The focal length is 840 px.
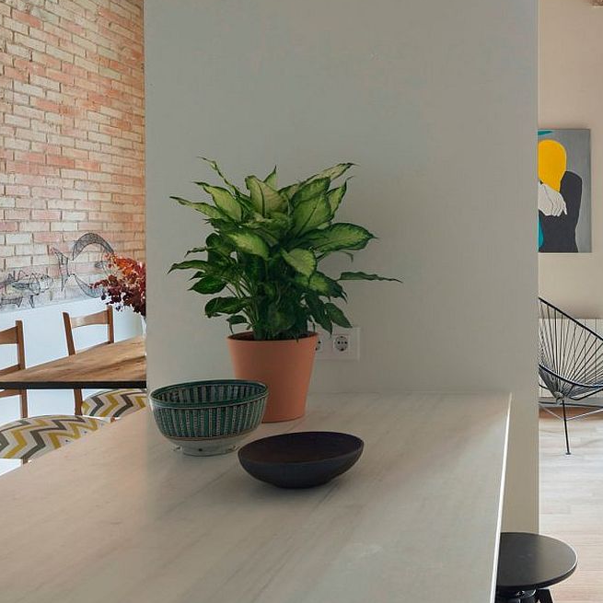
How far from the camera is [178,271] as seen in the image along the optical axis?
7.24ft

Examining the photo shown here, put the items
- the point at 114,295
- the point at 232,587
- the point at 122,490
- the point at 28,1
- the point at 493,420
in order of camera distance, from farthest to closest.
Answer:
the point at 28,1
the point at 114,295
the point at 493,420
the point at 122,490
the point at 232,587

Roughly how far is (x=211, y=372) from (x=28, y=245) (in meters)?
2.82

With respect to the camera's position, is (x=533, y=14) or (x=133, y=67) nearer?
(x=533, y=14)

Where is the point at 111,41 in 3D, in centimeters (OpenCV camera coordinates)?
(-130, -178, 571)

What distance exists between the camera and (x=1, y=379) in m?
3.31

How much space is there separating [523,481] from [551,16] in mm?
5267

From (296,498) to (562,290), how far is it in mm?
5683

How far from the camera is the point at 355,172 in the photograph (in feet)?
7.15

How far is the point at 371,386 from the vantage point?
7.26ft

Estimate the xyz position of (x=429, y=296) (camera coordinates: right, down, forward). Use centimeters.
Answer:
(33, -1, 219)

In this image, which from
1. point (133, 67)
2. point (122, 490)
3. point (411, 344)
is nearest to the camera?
point (122, 490)

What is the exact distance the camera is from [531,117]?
212 centimetres

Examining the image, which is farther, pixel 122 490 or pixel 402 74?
pixel 402 74

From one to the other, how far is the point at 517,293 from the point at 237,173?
2.59 feet

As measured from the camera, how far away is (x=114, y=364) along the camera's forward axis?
3.57 m

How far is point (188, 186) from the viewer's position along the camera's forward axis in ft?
7.26

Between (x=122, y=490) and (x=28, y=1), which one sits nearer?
(x=122, y=490)

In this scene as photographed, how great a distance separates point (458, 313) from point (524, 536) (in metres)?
0.57

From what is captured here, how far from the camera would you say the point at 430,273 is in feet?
7.17

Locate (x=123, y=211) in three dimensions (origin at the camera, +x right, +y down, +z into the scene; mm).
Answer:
(-1262, -644, 5999)

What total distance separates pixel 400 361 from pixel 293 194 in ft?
1.86

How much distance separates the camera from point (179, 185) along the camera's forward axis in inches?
87.1
